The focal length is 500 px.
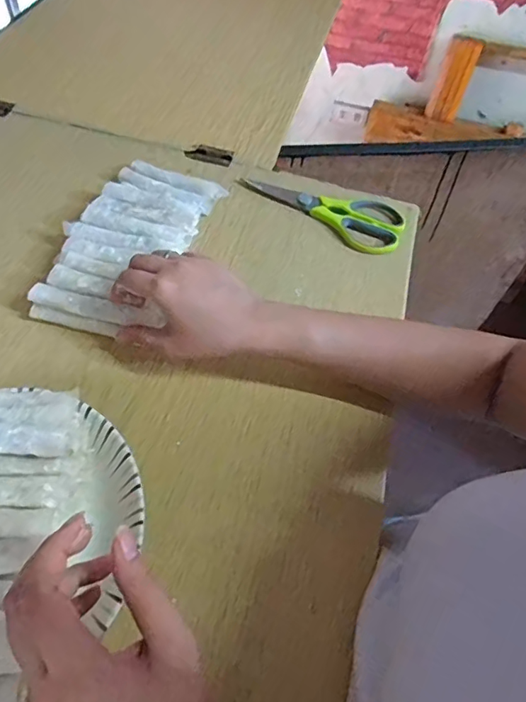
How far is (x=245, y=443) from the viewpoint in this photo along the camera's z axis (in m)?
0.44

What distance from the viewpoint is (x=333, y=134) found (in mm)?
1634

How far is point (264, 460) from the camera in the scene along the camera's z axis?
0.43 metres

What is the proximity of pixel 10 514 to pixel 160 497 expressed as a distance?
0.11 meters

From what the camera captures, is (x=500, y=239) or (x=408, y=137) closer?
(x=500, y=239)

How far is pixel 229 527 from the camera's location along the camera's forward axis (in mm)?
403

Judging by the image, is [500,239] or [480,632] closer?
[480,632]

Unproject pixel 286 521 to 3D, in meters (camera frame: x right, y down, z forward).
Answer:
(0.018, 0.131, 0.409)

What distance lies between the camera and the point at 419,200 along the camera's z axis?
0.95 metres

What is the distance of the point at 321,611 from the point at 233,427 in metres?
0.15

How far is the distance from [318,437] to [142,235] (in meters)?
0.27

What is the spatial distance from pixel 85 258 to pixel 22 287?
0.07 meters

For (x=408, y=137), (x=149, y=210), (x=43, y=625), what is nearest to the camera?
(x=43, y=625)

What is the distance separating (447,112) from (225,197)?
116.5 centimetres

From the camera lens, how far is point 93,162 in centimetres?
60.0

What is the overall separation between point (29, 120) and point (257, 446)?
53.5 cm

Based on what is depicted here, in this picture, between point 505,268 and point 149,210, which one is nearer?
point 149,210

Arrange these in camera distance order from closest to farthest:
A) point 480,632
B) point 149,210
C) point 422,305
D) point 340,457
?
point 480,632 < point 340,457 < point 149,210 < point 422,305

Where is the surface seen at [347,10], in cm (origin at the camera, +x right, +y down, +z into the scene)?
(23.3, -94.0, 130.6)

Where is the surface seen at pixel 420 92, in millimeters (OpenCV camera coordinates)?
(473, -776, 1449)

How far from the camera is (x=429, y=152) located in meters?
0.85

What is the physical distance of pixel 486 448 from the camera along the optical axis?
41.9 centimetres

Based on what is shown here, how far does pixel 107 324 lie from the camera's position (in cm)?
46.9
